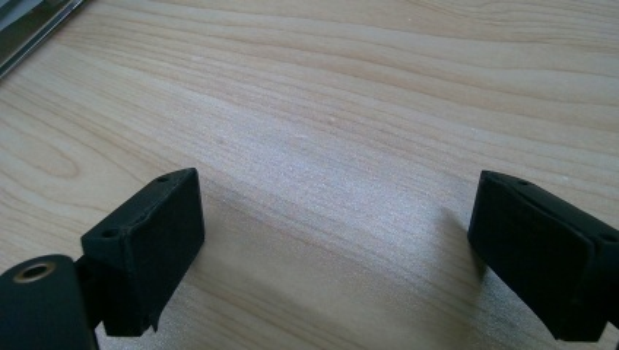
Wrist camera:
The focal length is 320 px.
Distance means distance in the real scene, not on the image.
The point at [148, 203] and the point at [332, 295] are 2.4 inches apart.
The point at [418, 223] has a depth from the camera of 4.2 inches.
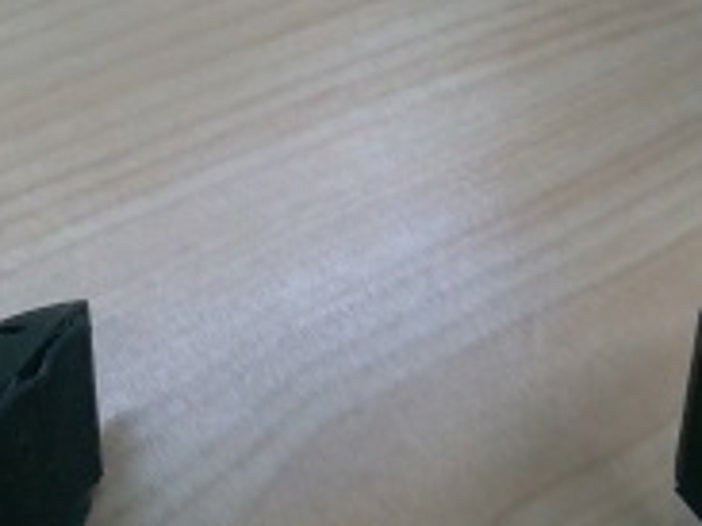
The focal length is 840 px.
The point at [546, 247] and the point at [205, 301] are 2.0 inches apart.
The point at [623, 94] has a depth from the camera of 5.8 inches.
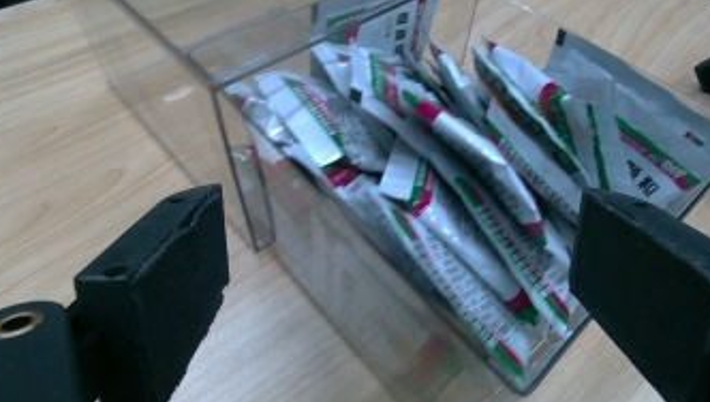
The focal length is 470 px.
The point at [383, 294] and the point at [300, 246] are 2.3 inches apart.
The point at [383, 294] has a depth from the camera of 5.8 inches.
